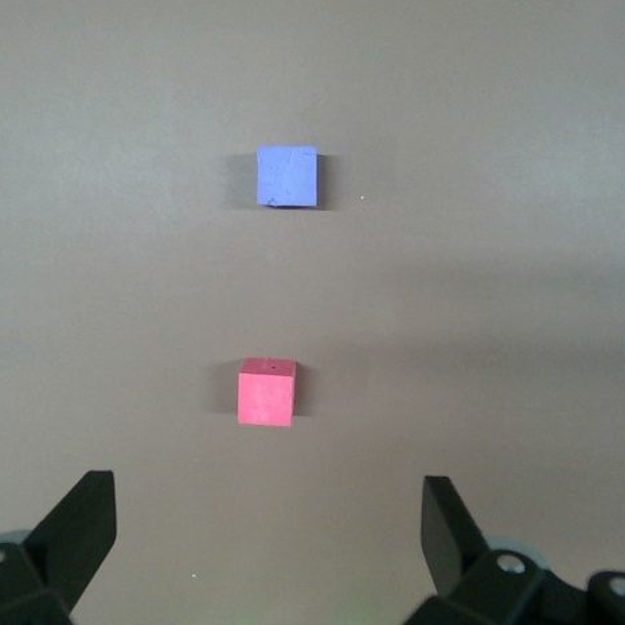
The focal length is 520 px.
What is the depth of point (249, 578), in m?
0.686
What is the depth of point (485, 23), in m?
0.555
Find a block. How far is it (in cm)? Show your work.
Location: (266, 379)
Edges: (263, 423), (268, 358)
Size in the image = √((268 - 263)² + (423 - 358)²) = 65 px
Actual size ≈ 7.7 cm
Depth = focal length · actual size / size in the image = 520 · 7.7 / 65 = 61.6 cm
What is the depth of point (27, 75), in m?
0.580
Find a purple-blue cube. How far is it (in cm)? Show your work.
Location: (285, 167)
Edges: (286, 147), (286, 206)
Size in the image = 206 - 147 = 59 px
Actual size ≈ 5.9 cm
Depth = focal length · actual size / size in the image = 520 · 5.9 / 59 = 52.0 cm
